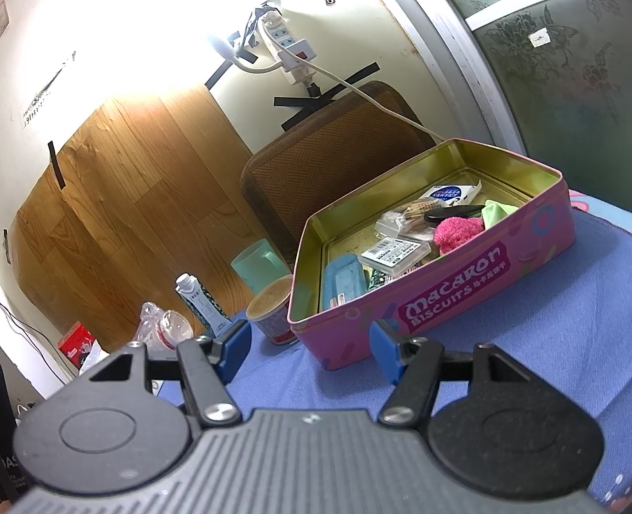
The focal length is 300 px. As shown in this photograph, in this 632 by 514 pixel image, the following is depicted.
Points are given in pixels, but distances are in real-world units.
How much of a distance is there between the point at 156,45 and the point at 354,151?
460 millimetres

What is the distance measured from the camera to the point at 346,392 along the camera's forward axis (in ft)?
0.644

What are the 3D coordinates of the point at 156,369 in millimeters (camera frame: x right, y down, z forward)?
(-49, 34, 77)

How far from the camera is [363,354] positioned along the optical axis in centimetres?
20.6

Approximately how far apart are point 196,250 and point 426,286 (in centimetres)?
45.2

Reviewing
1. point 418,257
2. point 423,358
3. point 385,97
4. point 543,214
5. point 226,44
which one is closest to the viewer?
point 423,358

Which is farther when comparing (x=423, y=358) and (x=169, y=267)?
(x=169, y=267)

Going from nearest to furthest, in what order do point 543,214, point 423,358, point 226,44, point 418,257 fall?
point 423,358 < point 543,214 < point 418,257 < point 226,44

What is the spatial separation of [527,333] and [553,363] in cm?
3.0

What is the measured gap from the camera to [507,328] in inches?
6.06

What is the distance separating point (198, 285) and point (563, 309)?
0.502 metres

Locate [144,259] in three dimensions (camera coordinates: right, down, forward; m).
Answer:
(-0.335, 0.006, 0.515)

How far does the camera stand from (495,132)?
1.527 feet

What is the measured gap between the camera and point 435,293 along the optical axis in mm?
184

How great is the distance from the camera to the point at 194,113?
47.2cm

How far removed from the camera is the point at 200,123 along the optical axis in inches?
18.83

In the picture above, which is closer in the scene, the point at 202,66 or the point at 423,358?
the point at 423,358

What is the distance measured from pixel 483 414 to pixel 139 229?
1.947ft

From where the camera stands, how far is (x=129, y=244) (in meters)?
0.506

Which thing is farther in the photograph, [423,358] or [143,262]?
[143,262]

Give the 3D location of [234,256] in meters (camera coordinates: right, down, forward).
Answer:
(-0.148, -0.001, 0.535)

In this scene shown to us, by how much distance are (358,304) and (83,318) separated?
66.0 centimetres

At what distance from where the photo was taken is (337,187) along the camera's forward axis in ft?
1.634
